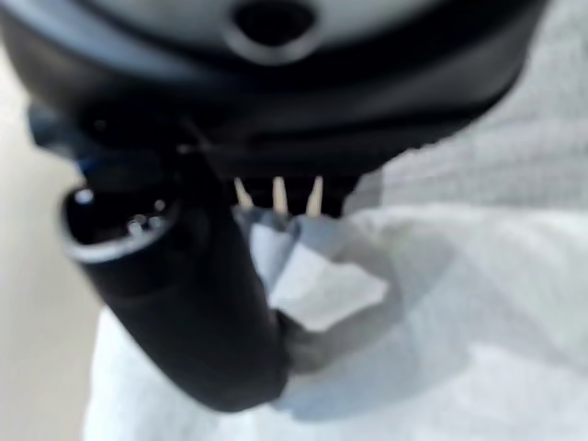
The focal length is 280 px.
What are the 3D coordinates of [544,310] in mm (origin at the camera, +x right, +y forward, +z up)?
(137, 150, -44)

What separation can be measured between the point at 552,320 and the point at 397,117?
0.166 m

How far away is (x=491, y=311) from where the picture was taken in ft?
0.507

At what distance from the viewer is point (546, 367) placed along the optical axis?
0.139 metres

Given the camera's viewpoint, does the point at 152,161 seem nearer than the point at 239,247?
Yes

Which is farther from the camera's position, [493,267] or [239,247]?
[493,267]

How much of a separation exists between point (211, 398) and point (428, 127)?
0.111 metres

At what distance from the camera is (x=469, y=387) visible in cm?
14.1

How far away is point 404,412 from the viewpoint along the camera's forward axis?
13.5cm

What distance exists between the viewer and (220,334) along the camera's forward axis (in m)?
0.088

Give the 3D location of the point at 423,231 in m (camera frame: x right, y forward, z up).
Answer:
(0.076, 0.162, -0.001)

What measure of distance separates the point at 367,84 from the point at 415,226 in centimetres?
13.1

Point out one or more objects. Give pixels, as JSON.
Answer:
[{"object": "cushion", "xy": [459, 322]}]

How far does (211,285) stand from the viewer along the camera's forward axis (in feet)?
0.245

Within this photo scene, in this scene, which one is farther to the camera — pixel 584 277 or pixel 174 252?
pixel 584 277

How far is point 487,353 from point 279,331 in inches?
4.59

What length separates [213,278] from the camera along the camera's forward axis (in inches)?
2.90

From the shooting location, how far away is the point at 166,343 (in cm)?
8.5
